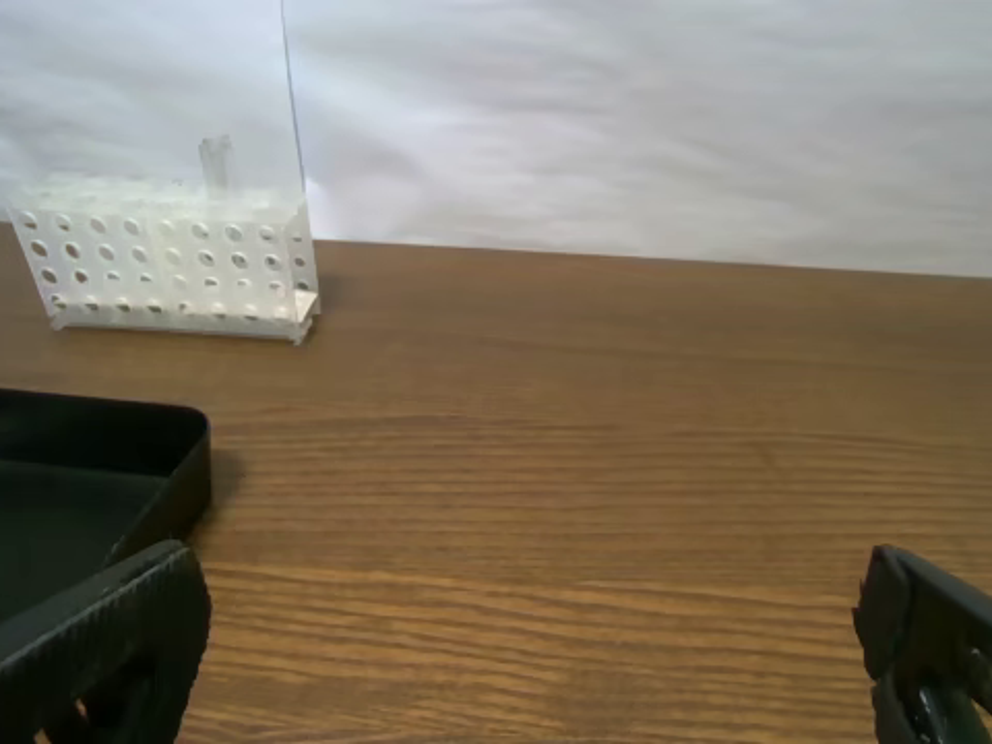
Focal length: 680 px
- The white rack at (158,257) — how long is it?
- 19.0 cm
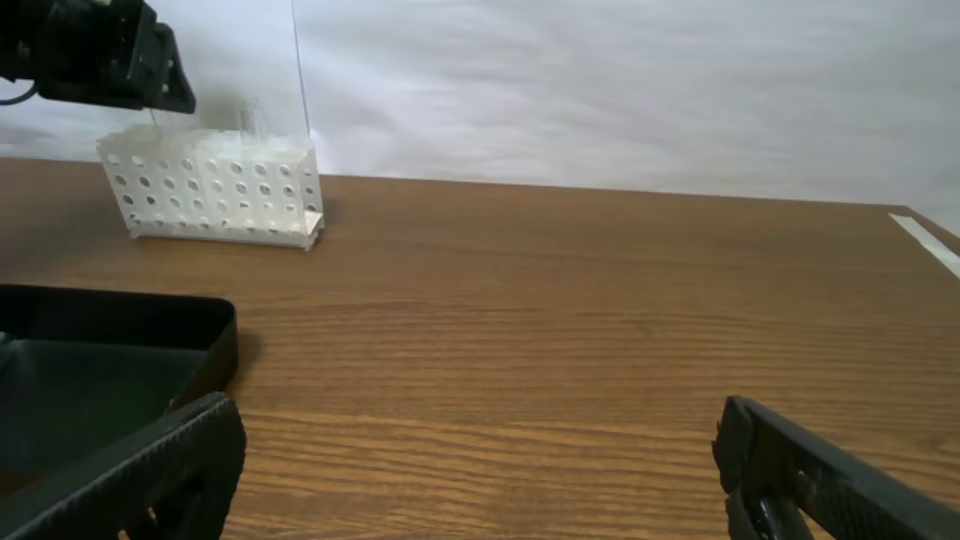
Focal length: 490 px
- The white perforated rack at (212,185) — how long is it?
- 18.6 cm
